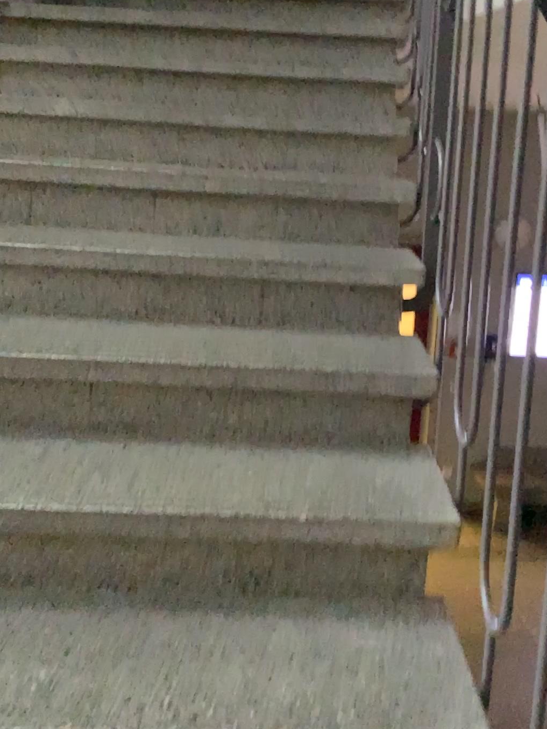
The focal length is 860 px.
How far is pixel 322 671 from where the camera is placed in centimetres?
122

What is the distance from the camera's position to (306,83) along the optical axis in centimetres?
263

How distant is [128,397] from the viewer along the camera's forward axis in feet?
5.43

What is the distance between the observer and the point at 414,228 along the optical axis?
6.07 feet

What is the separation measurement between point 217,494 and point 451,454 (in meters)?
0.42

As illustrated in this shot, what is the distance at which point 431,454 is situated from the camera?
5.35 ft

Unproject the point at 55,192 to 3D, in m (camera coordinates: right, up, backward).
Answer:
(-0.56, 0.45, -2.22)

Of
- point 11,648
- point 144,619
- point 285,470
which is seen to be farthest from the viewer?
point 285,470

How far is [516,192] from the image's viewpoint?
1.12 meters

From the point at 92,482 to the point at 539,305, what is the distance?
804mm

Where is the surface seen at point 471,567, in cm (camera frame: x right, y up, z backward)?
(32, -33, -141)

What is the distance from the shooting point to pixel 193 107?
250 cm

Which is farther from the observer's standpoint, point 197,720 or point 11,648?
point 11,648

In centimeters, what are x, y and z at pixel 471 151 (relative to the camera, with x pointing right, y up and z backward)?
(35, 37, -147)

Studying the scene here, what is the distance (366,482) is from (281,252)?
60cm

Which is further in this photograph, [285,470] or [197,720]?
[285,470]

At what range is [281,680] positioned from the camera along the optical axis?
1.20m

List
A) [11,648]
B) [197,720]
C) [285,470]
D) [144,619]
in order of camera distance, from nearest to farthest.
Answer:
[197,720] → [11,648] → [144,619] → [285,470]

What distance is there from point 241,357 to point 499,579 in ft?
2.47

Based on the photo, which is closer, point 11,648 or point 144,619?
point 11,648

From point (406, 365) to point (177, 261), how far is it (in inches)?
21.4

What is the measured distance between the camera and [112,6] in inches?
118

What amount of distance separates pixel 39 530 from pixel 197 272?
68cm
